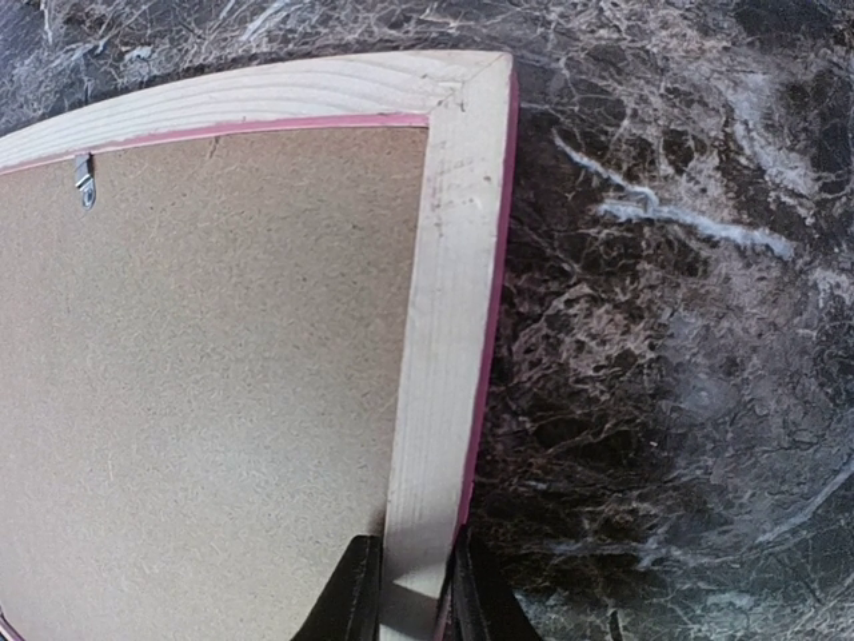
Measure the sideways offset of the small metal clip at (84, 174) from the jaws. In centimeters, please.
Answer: Left by 11.0 cm
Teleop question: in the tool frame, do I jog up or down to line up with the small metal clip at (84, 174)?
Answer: Up
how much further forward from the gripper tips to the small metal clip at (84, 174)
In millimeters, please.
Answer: Approx. 65 mm
